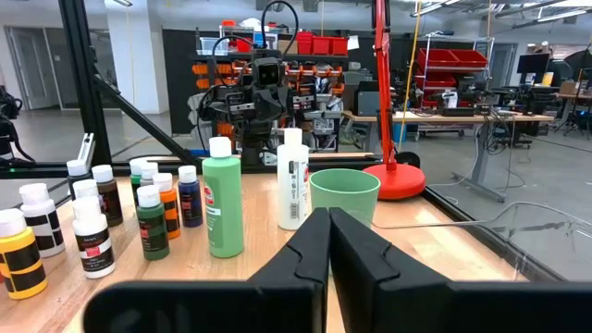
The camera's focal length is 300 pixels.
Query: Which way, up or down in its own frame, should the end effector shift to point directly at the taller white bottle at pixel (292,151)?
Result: Down.
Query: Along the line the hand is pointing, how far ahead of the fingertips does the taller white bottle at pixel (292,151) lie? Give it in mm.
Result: Approx. 335 millimetres.
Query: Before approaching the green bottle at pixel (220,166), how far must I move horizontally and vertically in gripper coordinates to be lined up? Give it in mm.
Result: Left: 108 millimetres and down: 76 millimetres.
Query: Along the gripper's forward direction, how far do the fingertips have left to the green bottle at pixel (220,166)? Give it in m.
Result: Approx. 0.257 metres.
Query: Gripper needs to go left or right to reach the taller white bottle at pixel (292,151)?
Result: Left.
